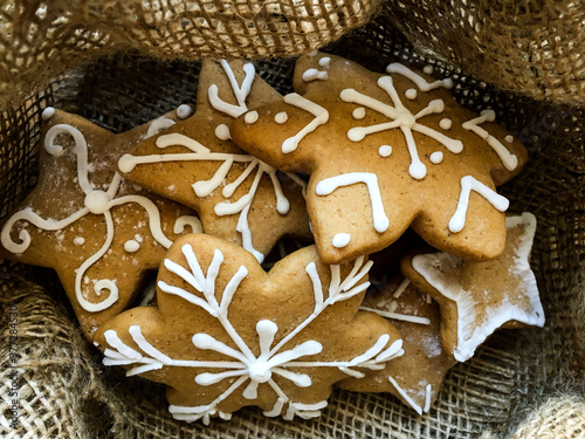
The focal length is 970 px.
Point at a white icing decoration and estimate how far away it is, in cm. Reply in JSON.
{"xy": [241, 350], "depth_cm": 27.7}
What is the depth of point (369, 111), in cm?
27.7
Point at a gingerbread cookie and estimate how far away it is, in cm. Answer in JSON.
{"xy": [250, 330], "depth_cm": 27.5}
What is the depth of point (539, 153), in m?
0.306
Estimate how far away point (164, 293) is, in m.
0.270
